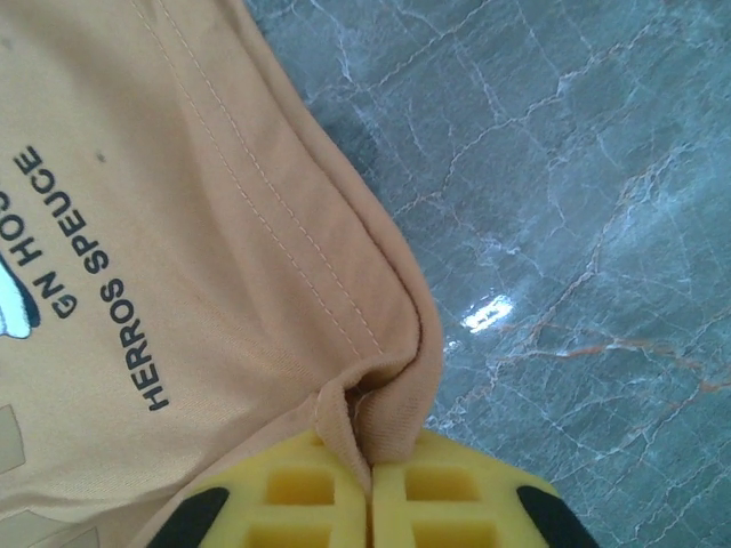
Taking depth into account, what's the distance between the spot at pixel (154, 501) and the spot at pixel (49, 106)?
4.7 inches
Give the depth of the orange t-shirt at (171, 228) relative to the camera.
4.8 inches
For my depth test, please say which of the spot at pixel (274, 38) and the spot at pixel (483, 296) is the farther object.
The spot at pixel (483, 296)
